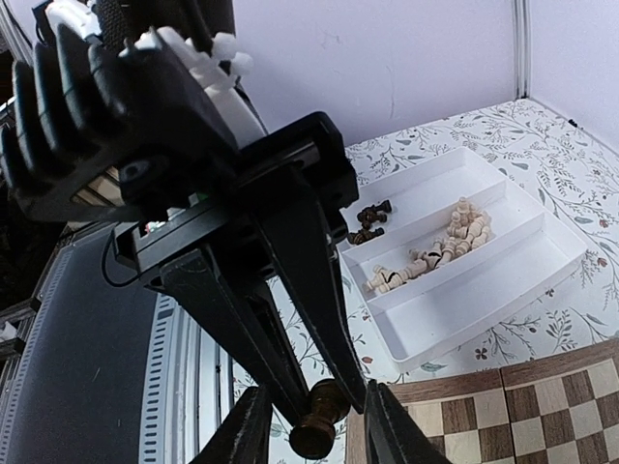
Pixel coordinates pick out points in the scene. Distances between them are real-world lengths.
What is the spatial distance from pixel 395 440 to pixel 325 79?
0.65 meters

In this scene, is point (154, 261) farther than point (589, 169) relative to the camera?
No

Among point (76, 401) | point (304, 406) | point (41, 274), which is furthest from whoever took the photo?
point (41, 274)

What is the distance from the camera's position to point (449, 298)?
13.50 inches

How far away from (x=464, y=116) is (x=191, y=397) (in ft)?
2.29

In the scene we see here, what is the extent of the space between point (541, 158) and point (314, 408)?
1.854ft

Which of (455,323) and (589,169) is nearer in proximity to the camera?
(455,323)

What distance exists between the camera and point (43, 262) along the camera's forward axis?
725 mm

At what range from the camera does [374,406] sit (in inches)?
3.23

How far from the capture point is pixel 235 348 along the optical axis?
0.342 ft

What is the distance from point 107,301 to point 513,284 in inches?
24.52

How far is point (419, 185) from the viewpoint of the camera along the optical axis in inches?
19.51

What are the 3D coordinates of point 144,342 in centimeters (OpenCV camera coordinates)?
(-23.9, 16.2, 41.5)

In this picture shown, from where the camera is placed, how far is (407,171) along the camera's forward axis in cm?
48.0

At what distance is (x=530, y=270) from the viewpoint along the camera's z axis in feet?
1.08

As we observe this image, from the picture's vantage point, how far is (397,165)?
0.55 metres

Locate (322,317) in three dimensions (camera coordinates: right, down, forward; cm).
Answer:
(0.4, 2.8, 10.3)

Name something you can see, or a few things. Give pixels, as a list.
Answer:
- white two-compartment tray [513,291]
